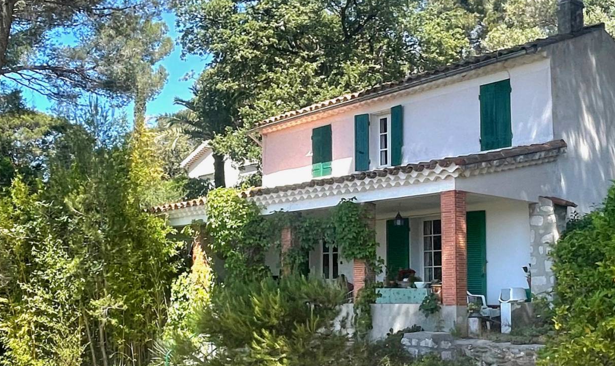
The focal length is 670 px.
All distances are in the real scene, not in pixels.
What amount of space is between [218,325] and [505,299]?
5903 millimetres

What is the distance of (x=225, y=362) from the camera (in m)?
8.58

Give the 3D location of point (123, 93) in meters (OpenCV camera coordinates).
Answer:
(-5.02, -2.46, 18.41)

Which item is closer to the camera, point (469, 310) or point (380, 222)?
point (469, 310)

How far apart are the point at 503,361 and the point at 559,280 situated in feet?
8.16

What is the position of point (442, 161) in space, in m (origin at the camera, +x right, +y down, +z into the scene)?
(2.18, -0.35, 10.78)

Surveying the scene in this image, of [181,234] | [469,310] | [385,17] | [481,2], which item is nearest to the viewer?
[469,310]

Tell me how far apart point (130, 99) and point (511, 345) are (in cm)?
1291

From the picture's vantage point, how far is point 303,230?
13308 millimetres

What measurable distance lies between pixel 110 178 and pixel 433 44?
15332mm

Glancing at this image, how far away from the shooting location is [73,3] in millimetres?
15005

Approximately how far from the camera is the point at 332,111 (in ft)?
57.0

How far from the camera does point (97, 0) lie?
49.3 feet

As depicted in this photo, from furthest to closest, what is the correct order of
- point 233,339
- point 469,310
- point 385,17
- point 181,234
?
point 385,17
point 181,234
point 469,310
point 233,339

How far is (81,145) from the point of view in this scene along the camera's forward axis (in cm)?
1454

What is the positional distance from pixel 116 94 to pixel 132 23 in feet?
8.50

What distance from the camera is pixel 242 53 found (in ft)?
78.9

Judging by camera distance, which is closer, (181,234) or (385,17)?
(181,234)

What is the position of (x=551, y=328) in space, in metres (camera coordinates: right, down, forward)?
(3.06, 1.83, 8.39)

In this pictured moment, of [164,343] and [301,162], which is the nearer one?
[164,343]

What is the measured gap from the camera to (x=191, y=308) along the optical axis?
39.9 ft

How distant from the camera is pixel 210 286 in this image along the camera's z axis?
559 inches

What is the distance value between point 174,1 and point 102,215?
577 centimetres
